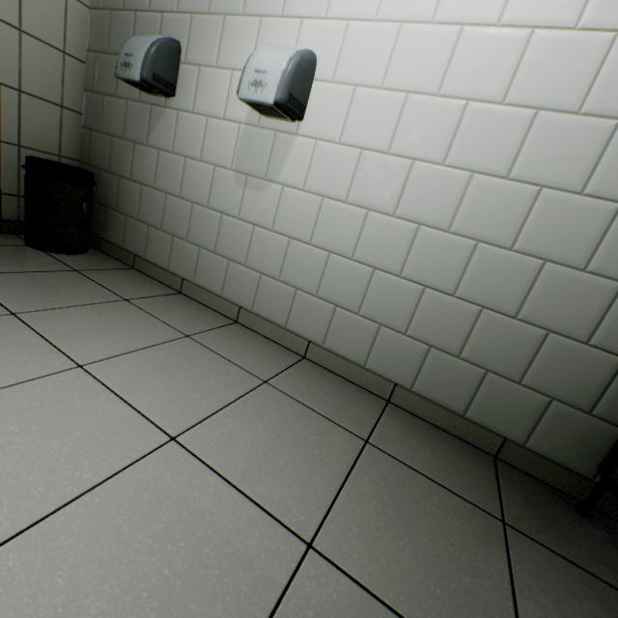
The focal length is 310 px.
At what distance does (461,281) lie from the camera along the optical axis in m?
1.34

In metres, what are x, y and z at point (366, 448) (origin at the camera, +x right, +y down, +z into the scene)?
(0.22, 0.53, 1.18)

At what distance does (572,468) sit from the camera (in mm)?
1262

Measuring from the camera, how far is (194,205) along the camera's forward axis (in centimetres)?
196

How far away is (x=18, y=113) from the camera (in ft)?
6.67

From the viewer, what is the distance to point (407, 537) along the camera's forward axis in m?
0.88

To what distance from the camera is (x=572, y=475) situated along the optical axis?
1.25 m

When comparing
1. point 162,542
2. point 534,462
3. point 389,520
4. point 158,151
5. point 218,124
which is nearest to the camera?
point 162,542

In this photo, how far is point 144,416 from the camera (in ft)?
3.31

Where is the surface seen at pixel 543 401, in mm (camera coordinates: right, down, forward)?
(965, 380, 1273)

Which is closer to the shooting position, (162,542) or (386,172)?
(162,542)

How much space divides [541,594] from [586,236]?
1152 millimetres

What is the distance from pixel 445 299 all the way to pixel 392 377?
18.0 inches

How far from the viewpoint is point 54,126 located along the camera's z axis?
2.21 m

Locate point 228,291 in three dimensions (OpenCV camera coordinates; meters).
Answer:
(-0.51, -0.11, 1.94)

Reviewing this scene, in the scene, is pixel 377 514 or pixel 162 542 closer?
pixel 162 542

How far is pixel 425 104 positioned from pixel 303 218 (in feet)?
2.39

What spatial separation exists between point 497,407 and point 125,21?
3.12m

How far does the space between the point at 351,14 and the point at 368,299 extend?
1.29 meters

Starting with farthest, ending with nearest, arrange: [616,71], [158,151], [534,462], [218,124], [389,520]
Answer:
1. [158,151]
2. [218,124]
3. [534,462]
4. [616,71]
5. [389,520]

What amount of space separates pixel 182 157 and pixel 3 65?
3.95 feet

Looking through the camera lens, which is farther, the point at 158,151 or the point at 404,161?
the point at 158,151

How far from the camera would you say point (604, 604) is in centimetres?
86
